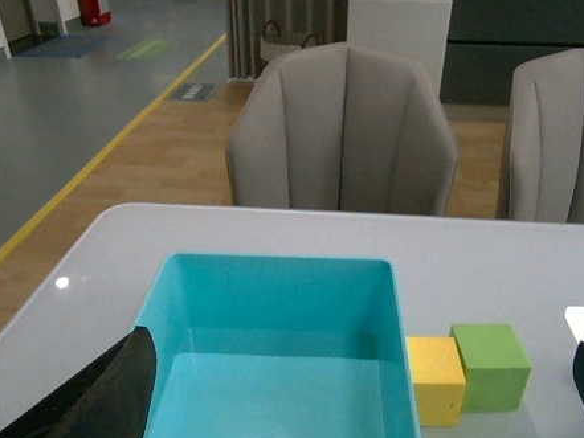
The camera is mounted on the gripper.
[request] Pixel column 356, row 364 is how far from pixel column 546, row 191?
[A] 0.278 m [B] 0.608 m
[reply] [B] 0.608 m
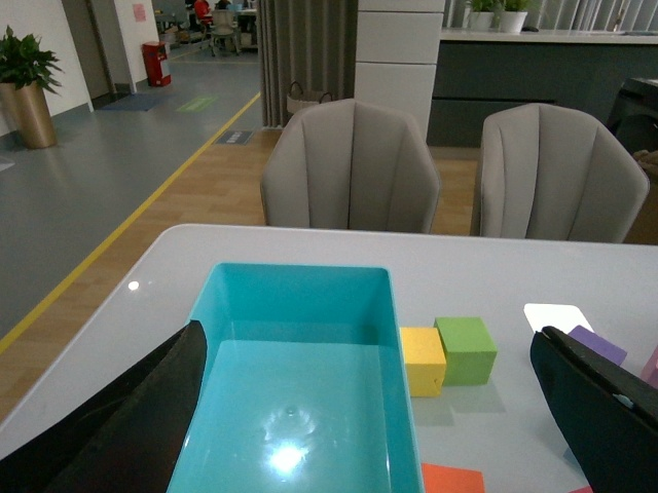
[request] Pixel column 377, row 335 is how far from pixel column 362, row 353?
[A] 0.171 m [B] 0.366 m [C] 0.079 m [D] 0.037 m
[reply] [D] 0.037 m
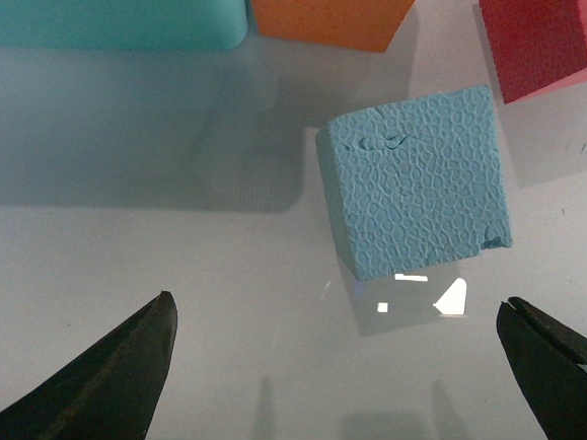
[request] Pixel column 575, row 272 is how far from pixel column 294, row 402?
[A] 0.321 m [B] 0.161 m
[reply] [B] 0.161 m
